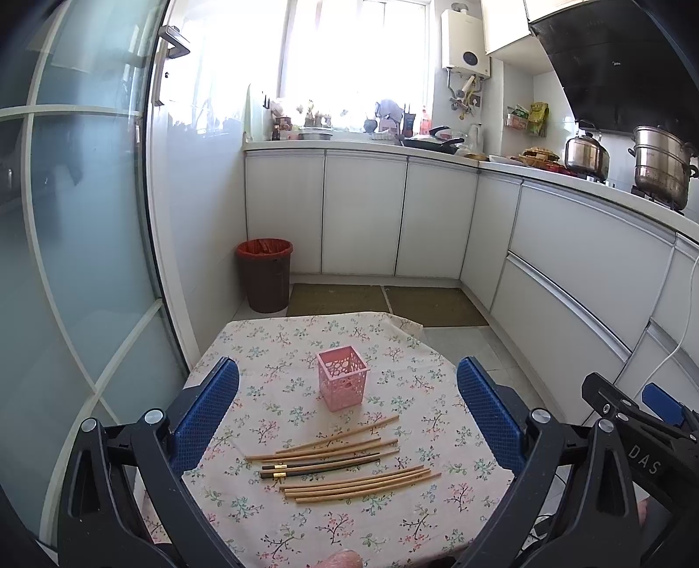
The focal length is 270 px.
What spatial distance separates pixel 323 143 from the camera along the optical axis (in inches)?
44.73

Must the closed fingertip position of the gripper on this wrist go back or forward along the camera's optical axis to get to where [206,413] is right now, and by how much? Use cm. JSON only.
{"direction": "back", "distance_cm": 5.0}

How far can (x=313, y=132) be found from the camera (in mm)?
1513

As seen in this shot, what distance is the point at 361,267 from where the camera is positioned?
1464 mm

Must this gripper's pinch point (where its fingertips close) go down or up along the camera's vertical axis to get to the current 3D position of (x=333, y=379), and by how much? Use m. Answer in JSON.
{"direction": "down", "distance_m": 0.123}

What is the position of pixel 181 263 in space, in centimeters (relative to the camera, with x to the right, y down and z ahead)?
(-50.5, -6.7, 69.7)

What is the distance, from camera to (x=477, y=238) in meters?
1.305

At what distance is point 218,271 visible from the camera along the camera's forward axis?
3.235ft

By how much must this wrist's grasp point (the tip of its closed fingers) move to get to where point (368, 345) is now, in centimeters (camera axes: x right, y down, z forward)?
(4.9, 11.7, 54.1)

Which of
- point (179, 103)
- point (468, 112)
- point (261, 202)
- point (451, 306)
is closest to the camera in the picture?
point (179, 103)

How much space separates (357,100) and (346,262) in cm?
119.5

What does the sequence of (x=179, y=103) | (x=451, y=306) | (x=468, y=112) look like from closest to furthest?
(x=179, y=103) < (x=451, y=306) < (x=468, y=112)

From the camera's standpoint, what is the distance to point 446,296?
4.858ft

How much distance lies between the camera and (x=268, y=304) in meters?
1.227

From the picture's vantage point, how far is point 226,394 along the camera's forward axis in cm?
9.6

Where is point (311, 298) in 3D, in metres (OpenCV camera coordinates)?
(-0.197, 0.063, 1.384)

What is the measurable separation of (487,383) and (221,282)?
1106 millimetres

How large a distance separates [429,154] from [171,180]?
3.690 ft

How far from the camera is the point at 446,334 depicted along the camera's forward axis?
1.159 meters

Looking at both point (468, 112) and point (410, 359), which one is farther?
point (468, 112)

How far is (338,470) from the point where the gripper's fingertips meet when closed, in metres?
0.359

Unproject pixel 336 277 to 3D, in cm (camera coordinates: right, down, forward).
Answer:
(-7.3, -4.9, 149.5)

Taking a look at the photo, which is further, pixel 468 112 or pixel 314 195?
pixel 468 112

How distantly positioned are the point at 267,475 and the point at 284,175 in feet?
4.018

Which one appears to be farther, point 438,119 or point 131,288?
point 438,119

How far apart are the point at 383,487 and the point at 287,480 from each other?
153 mm

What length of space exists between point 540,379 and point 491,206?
825 mm
